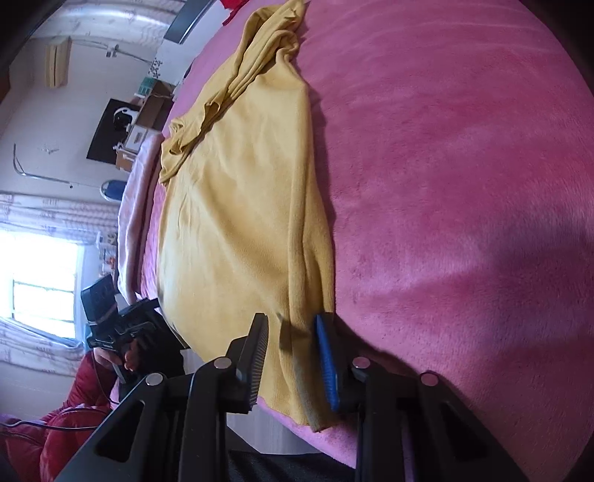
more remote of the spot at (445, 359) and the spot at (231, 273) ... The spot at (231, 273).
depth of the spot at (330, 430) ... 0.098 meters.
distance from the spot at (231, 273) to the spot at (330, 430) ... 0.125 meters.
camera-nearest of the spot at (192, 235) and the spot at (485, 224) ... The spot at (485, 224).
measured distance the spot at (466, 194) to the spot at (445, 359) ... 0.064 meters.
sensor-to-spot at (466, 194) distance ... 0.067 meters.
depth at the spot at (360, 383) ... 0.070 meters.
